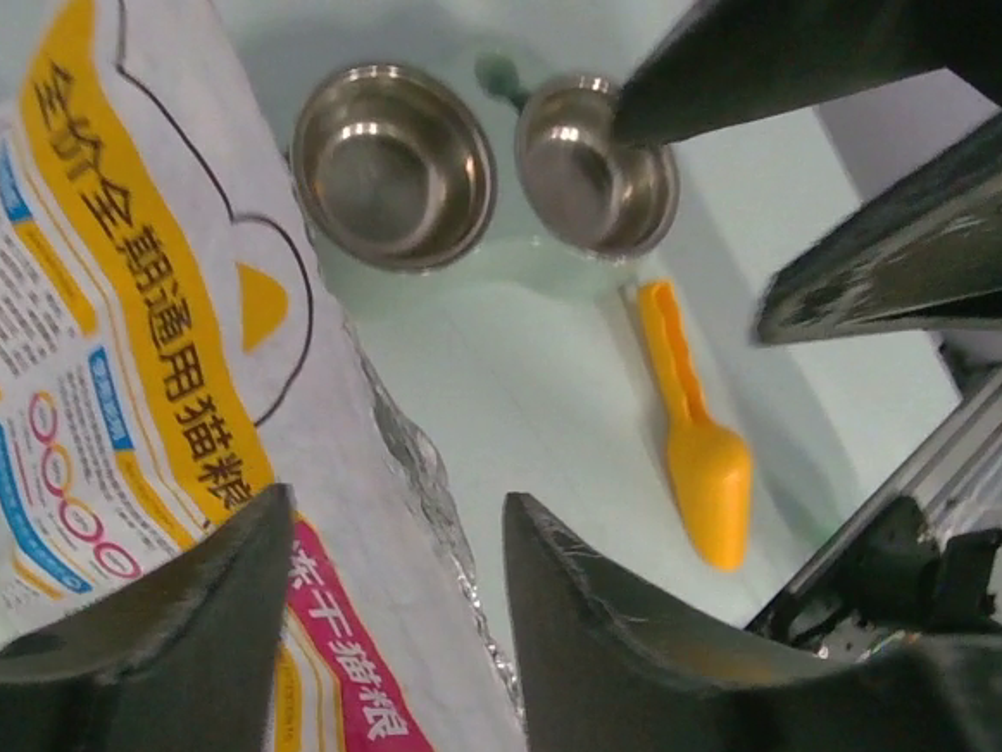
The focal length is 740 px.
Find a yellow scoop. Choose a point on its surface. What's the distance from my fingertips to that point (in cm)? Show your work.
Where the fingertips would meet: pixel (391, 504), depth ≈ 14.9 cm
Yellow scoop: pixel (711, 464), depth ≈ 54.3 cm
Ahead = object depth - fingertip depth = 54.3 - 14.9 = 39.4 cm
Right of the fingertips ≈ 22.9 cm
Down from the fingertips ≈ 1.8 cm
Total distance = √(ahead² + right² + down²) = √(39.4² + 22.9² + 1.8²) = 45.6 cm
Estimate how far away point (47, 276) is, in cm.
22.8
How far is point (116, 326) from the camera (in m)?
0.220
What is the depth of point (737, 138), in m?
0.639
